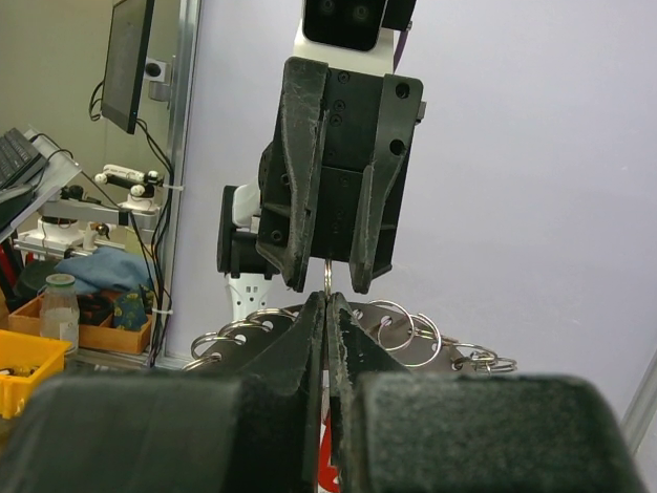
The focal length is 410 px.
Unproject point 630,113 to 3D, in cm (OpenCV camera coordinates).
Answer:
(52.8, -23.2, 71.0)

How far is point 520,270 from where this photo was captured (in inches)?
31.36

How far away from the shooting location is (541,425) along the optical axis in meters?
0.031

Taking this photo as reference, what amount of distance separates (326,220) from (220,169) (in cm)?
60.0

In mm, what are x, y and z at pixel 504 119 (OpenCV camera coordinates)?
(312, -227, 726)

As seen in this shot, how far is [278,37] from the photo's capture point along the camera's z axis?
70.8cm

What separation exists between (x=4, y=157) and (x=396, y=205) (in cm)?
79.5

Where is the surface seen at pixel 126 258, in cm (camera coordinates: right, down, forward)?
(-52.4, 3.2, 106.3)

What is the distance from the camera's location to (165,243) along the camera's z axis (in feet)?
2.643

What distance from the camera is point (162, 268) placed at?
2.695 ft

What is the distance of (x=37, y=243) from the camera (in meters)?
1.247

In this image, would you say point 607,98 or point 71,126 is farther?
point 71,126

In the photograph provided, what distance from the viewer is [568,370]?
0.845m

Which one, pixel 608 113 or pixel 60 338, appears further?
pixel 60 338

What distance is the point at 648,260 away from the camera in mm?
775

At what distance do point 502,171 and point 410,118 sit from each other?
615 millimetres

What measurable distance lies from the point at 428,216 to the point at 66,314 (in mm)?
712

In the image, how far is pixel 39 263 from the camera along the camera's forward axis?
145.3 cm

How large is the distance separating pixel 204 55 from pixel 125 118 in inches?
7.94

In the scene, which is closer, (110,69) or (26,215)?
(26,215)

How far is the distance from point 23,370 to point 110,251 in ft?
1.340

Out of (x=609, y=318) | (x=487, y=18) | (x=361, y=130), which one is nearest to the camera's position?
(x=361, y=130)

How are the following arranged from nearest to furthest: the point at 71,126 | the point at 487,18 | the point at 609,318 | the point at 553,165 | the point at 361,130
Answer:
1. the point at 361,130
2. the point at 487,18
3. the point at 553,165
4. the point at 609,318
5. the point at 71,126
